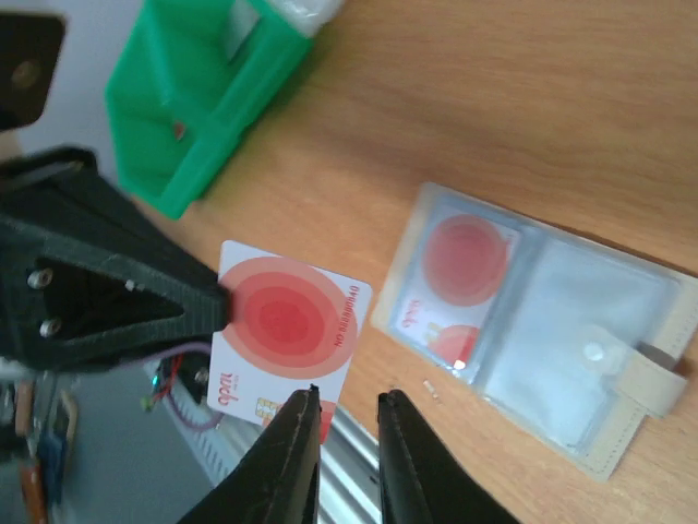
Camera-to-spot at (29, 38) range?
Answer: 5.2 in, roughly.
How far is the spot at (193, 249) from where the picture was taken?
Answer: It's about 19.1 in away.
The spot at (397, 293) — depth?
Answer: The depth is 11.2 in.
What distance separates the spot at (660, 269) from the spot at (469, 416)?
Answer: Roughly 5.0 in in a straight line.
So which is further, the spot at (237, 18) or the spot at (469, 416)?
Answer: The spot at (237, 18).
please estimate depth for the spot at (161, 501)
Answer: About 19.1 in.
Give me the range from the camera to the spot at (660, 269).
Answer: 7.5 in or so.
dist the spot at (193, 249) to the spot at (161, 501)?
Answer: Somewhere around 11.5 in.
